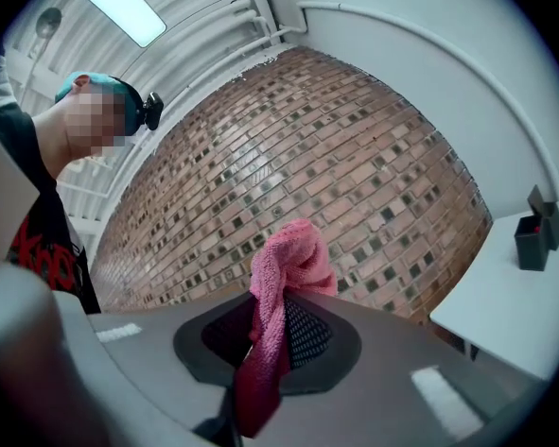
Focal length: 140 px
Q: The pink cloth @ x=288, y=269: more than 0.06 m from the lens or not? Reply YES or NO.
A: YES
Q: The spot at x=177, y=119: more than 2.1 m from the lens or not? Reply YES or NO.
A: NO
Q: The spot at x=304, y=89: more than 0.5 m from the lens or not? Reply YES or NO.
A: YES
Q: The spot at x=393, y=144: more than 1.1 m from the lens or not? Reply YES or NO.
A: NO
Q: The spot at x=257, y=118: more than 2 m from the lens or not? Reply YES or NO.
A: NO
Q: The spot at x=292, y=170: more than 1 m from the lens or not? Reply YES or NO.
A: NO
